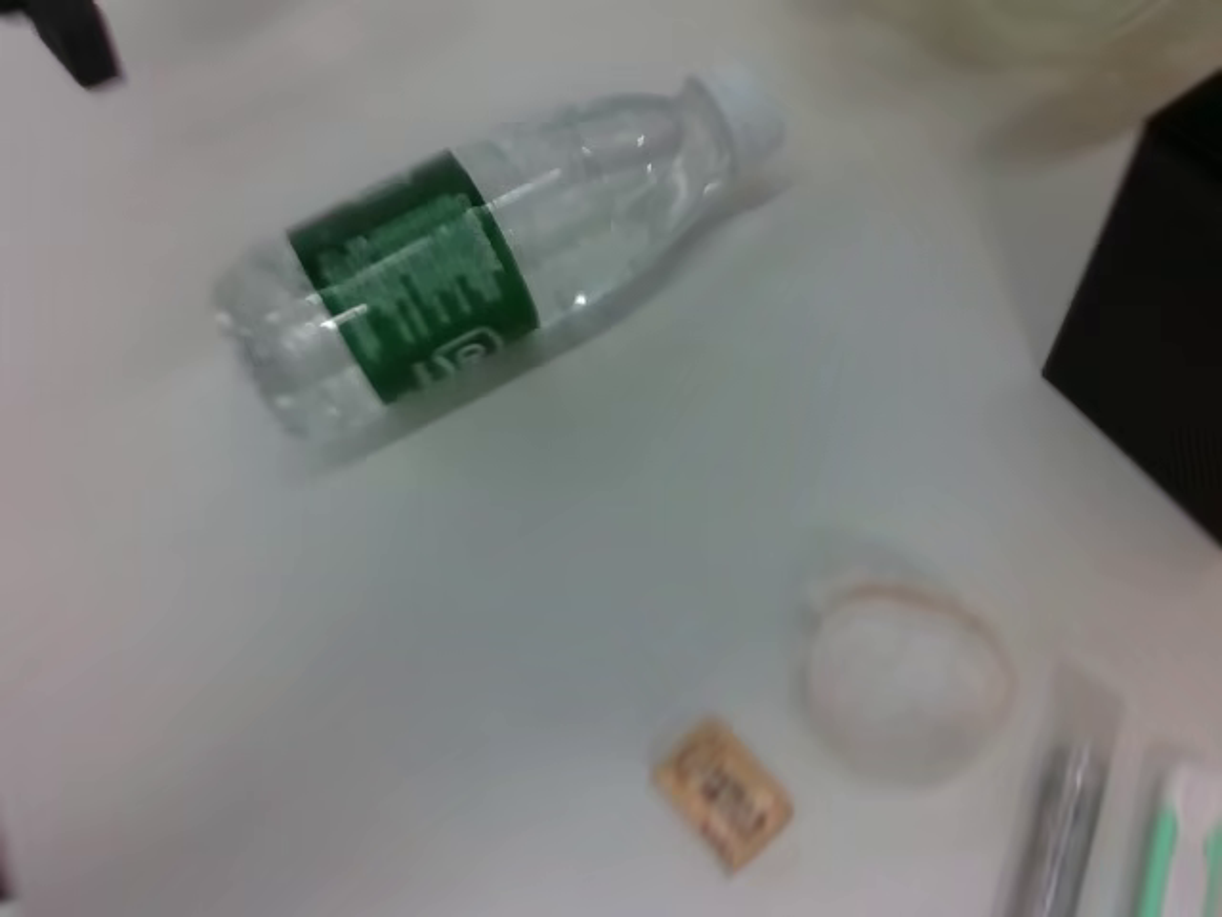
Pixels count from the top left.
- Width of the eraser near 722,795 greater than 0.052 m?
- no
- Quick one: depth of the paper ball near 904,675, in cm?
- ~31.3 cm
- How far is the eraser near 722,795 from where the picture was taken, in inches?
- ~12.0 in
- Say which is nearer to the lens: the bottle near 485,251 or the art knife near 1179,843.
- the art knife
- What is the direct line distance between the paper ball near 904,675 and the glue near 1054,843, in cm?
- ~5.4 cm
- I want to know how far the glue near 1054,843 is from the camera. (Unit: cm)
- ~29.2 cm
